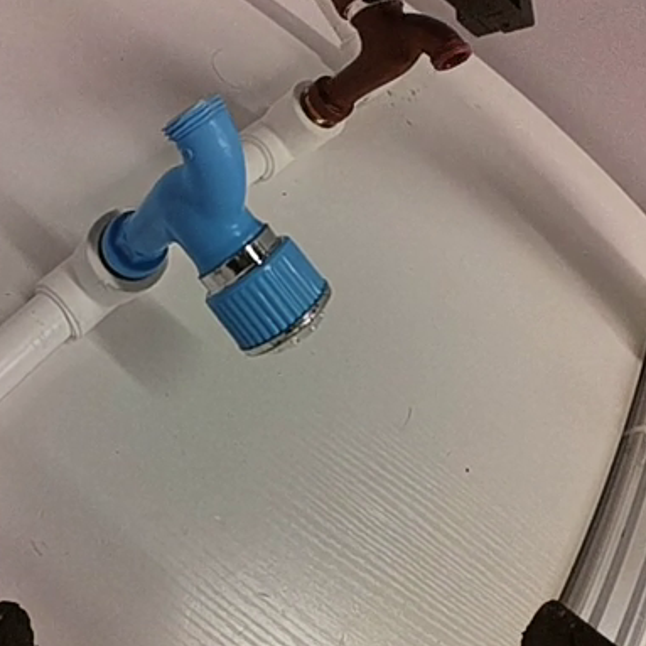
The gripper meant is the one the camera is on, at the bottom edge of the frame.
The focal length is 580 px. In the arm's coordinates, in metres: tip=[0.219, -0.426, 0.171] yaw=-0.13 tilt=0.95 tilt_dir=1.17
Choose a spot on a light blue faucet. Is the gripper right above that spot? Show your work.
Light blue faucet: pixel (216, 240)
Where the gripper would land: (158, 617)
Gap right in the picture ≈ -0.006 m (measured in the arm's xy plane; from this camera angle, the point appears right of the landing spot)
Gap up in the picture ≈ 0.117 m
Picture right, in the arm's axes = (cos(yaw), sin(yaw)) = (cos(-0.13), sin(-0.13)) = (0.992, -0.130)
Picture up, in the arm's axes = (-sin(yaw), cos(yaw)) = (0.130, 0.992)
Move = gap right × picture right + gap up × picture up = -0.006 × (0.992, -0.130) + 0.117 × (0.130, 0.992) = (0.009, 0.117) m
Goal = tip + move = (0.219, -0.426) + (0.009, 0.117) = (0.228, -0.309) m
Length of the move = √(0.009² + 0.117²) = 0.117 m
Lined up (within 0.02 m)? 0.117 ≥ 0.02, so no
